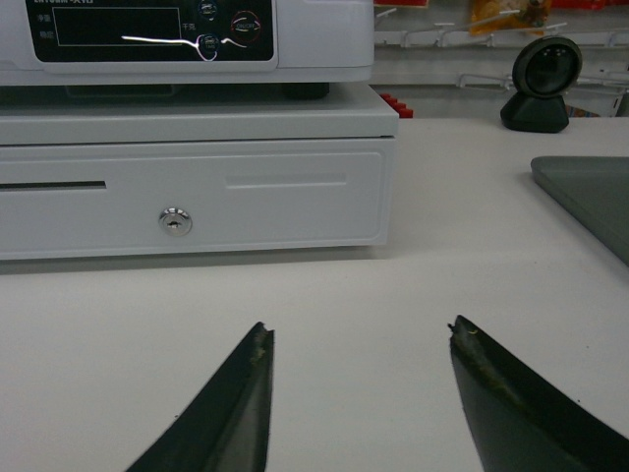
depth of the small round lock - 27.4 centimeters.
register (x, y) - (188, 40)
the spot at (71, 257) depth from viewpoint - 30.8 centimeters.
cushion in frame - No.
the spot at (539, 63) z-depth - 61.9 centimeters.
pixel of the white cash drawer - (198, 197)
